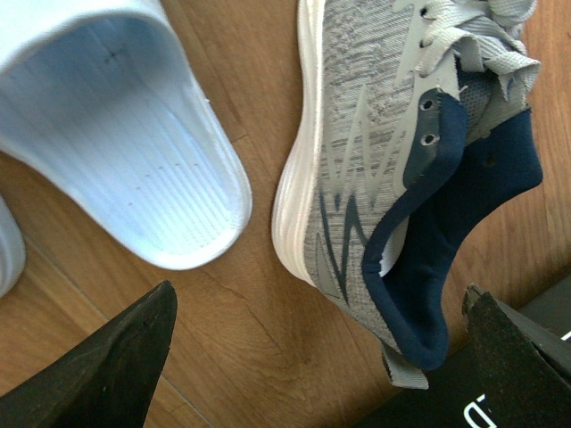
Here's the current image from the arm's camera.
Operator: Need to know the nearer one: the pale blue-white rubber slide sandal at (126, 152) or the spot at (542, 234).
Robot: The pale blue-white rubber slide sandal at (126, 152).
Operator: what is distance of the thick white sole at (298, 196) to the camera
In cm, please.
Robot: 20.4 cm.
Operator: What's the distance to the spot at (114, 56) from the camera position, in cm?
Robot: 16.5 cm.
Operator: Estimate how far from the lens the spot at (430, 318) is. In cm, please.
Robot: 16.4 cm.
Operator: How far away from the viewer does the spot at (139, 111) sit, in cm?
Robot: 17.7 cm.
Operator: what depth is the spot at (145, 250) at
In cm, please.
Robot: 19.9 cm.
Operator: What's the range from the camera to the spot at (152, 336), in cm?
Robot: 8.4 cm.
